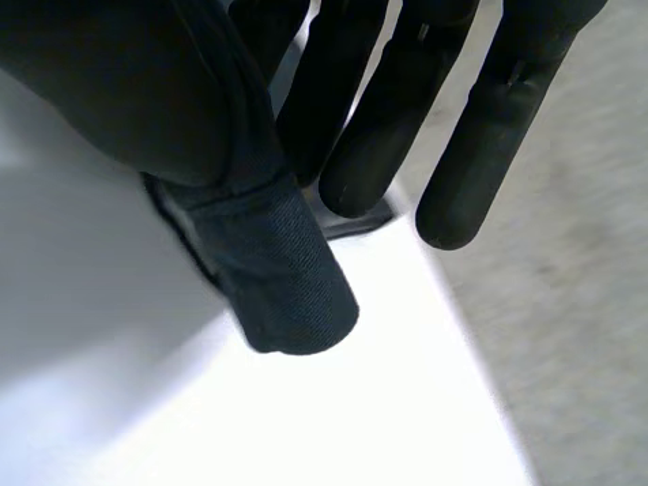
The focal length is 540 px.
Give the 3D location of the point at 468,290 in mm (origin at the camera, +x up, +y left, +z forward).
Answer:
(-54, -163, 621)

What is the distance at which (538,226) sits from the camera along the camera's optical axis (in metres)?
0.58

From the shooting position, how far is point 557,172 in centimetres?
56.1

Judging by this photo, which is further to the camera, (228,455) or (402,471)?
(402,471)

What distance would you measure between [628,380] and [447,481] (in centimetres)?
27.4

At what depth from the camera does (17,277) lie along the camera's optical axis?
0.18 metres

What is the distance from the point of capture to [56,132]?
217mm

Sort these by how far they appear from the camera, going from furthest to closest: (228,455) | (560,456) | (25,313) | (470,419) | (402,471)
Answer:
(560,456), (470,419), (402,471), (228,455), (25,313)

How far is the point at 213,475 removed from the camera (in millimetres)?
222

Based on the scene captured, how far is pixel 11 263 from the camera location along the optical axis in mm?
180

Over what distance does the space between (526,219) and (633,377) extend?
19.3 centimetres

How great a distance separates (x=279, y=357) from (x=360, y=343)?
9.9 cm

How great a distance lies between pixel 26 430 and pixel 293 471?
0.455 feet

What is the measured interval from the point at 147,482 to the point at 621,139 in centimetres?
52.3

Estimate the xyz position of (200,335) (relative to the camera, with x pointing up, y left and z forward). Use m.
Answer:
(-0.043, 0.057, 0.246)

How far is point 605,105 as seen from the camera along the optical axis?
20.97 inches

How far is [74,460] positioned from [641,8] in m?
0.58

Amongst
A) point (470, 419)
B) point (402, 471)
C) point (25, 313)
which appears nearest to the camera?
point (25, 313)

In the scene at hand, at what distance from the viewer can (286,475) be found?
26.0cm

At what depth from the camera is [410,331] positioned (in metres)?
0.47

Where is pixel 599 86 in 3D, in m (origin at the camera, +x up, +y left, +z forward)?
(0.151, -0.265, 0.531)

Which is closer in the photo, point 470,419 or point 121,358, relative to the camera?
point 121,358
